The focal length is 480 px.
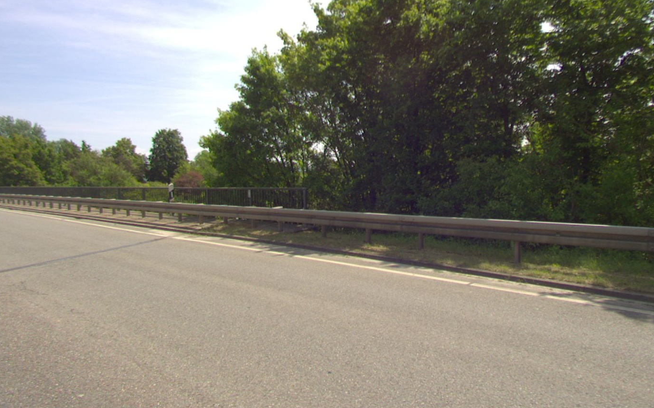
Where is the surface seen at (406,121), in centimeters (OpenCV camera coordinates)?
(217, -219, 1282)

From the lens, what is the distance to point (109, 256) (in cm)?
1135

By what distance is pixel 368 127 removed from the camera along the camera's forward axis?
13678mm

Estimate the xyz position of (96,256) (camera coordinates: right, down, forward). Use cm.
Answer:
(-517, 113, 1120)

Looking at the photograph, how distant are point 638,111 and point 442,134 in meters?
4.53

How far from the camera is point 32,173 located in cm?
5397

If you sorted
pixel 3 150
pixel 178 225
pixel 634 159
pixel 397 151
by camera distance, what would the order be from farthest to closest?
pixel 3 150, pixel 178 225, pixel 397 151, pixel 634 159

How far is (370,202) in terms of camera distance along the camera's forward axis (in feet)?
58.4

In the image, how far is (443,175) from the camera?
13.1 m

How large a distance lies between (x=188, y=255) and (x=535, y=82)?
8.63 metres

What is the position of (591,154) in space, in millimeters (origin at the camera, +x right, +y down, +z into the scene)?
(6374, -1150, 11027)

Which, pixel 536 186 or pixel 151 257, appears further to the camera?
pixel 151 257

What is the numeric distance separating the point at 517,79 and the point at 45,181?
58181 mm

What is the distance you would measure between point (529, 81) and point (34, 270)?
35.7ft

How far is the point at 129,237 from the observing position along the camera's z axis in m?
15.4

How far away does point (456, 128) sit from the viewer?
12165 millimetres

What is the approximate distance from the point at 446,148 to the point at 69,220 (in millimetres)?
17364

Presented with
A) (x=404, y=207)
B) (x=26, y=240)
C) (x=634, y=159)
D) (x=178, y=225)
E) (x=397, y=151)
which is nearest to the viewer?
(x=634, y=159)

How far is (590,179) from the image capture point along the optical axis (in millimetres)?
11369

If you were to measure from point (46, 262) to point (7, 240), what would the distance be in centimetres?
617

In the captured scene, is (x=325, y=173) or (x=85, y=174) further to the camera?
(x=85, y=174)

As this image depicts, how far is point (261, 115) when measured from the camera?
17.4 meters

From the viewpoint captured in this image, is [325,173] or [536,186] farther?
[325,173]
